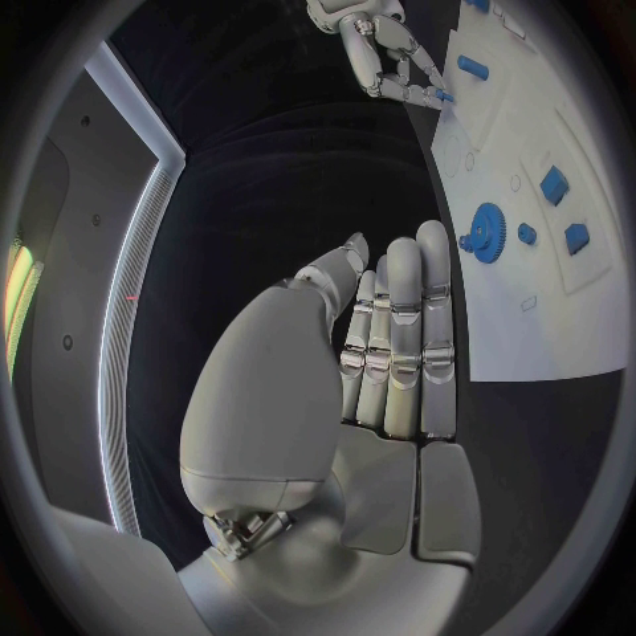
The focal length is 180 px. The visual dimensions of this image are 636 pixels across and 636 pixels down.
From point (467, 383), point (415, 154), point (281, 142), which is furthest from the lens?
point (281, 142)

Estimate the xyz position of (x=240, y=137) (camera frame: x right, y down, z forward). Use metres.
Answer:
(-0.533, -0.966, 0.900)

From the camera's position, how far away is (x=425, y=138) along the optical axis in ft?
0.98

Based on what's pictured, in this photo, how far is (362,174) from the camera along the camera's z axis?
66.1 centimetres

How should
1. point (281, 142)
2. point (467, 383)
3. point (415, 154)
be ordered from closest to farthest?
point (467, 383) → point (415, 154) → point (281, 142)

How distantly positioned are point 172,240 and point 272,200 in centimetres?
71.6

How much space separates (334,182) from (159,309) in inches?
42.25

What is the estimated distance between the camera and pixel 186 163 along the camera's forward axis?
103.1cm

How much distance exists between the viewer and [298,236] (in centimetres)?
66.7

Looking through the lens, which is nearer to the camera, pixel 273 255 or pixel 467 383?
pixel 467 383

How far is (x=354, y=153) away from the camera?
0.69 m

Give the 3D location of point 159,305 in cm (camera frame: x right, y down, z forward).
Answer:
(-92.9, -5.9, 79.5)

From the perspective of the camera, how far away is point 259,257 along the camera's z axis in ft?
2.27

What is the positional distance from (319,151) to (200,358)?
0.94 meters

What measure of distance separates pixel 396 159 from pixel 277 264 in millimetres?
645

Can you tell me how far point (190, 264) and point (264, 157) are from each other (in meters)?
0.60

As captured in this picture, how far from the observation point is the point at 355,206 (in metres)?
0.64

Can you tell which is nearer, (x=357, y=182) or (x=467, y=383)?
(x=467, y=383)

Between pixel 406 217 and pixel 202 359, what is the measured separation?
3.120ft

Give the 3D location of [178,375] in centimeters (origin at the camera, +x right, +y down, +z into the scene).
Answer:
(-69.3, 22.5, 70.0)

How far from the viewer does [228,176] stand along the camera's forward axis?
838 mm

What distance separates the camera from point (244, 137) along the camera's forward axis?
89.0 cm

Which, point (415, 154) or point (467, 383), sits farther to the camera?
point (415, 154)
